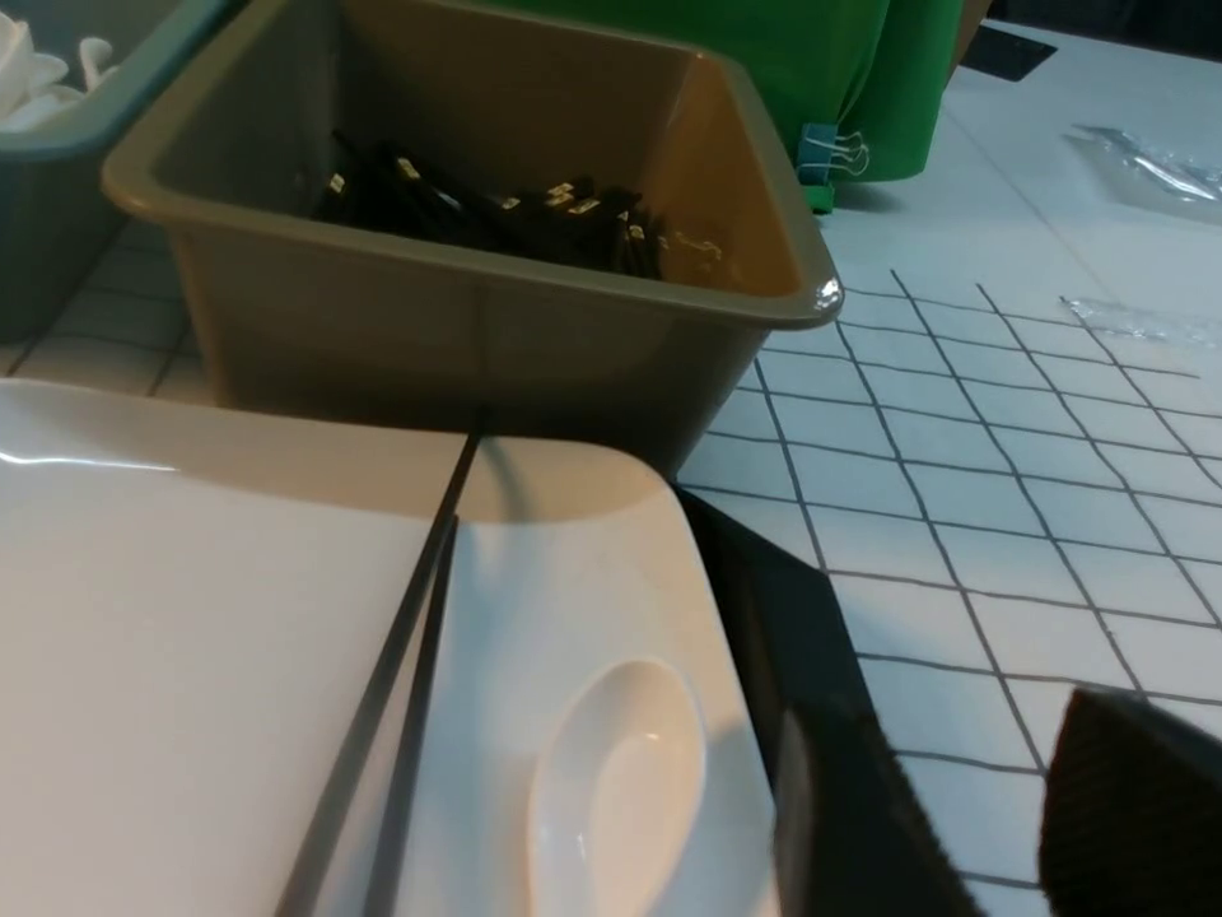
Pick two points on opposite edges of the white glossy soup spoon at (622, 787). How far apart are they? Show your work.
Real size ≈ 4.2 cm
Endpoints: (532, 787), (703, 787)
Size in pixels = 703 − 532 = 171 px
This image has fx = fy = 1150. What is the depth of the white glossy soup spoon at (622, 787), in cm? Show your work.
Distance from the camera = focal length × real size / size in pixels = 1150 × 4.2 / 171 = 28.2 cm
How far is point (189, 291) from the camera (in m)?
0.36
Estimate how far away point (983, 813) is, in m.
0.32
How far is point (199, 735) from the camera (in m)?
0.29
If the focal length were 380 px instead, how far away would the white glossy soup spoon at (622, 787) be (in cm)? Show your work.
Distance from the camera = focal length × real size / size in pixels = 380 × 4.2 / 171 = 9.3 cm
